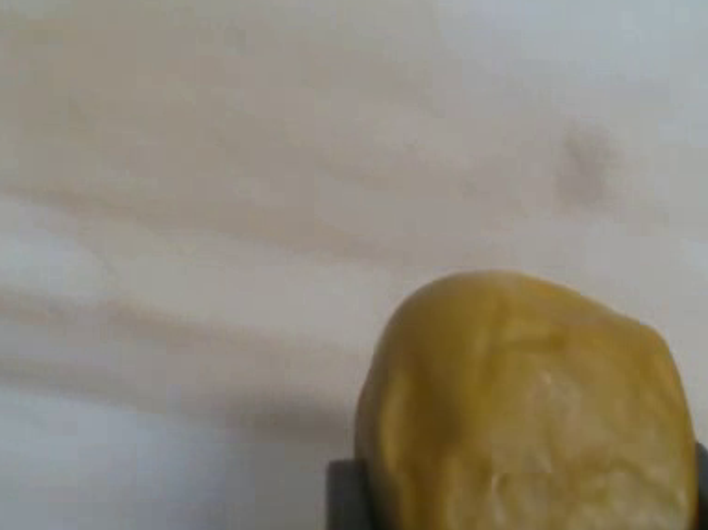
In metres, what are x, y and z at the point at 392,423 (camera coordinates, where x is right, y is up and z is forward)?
(0.006, -0.024, 0.164)

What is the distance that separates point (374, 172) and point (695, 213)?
0.088 meters

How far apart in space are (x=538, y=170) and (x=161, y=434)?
0.402 ft

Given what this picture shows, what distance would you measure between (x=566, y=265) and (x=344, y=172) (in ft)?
0.209

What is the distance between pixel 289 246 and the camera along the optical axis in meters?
0.290

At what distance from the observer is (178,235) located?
0.287m

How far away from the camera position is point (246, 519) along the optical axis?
0.889 ft

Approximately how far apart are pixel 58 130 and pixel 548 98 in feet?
0.431

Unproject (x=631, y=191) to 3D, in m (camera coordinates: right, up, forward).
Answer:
(0.075, 0.020, 0.307)

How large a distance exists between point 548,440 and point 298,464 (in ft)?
0.422

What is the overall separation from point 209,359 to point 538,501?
142 mm

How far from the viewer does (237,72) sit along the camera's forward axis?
0.301 meters

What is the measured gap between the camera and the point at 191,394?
27.7 centimetres

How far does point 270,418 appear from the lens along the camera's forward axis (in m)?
0.278

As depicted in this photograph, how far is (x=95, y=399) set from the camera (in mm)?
273

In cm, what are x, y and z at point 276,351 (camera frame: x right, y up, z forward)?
(-2.0, -2.2, 28.3)

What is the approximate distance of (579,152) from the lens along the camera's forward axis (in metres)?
0.308

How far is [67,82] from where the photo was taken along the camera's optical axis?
293 millimetres
